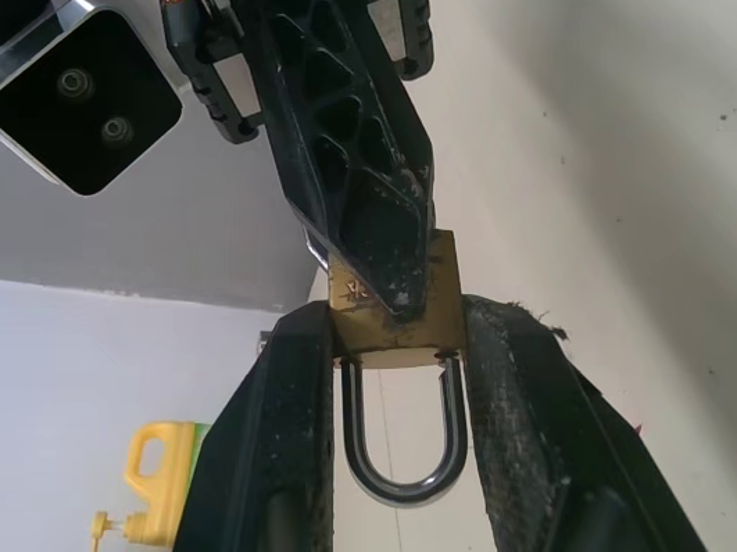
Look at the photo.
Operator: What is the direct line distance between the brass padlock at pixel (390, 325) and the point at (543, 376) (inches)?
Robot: 1.1 inches
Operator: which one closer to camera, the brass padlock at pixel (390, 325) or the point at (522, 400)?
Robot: The point at (522, 400)
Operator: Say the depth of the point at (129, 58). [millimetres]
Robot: 143 millimetres
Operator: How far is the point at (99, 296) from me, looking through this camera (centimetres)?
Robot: 87.0 centimetres
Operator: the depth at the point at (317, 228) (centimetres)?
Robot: 9.6 centimetres
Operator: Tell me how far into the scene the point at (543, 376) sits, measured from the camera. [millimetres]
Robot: 71 millimetres
